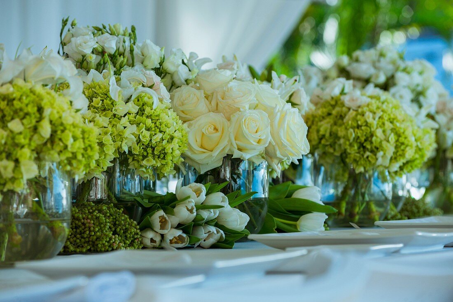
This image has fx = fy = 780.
Q1. Please tell me the depth of the white plate located at (164, 262) as seen from the camera. (Unit: cm) Digits only.
A1. 74.3

Q2. Please tell me the depth of the green berry cluster located at (101, 229) as seen from the camera. (Unit: cm) Digits only.
A2. 94.9

Q3. Please tell me the depth of the glass vase located at (241, 183) as seen from the camera. (Unit: cm) Digits only.
A3. 108.4

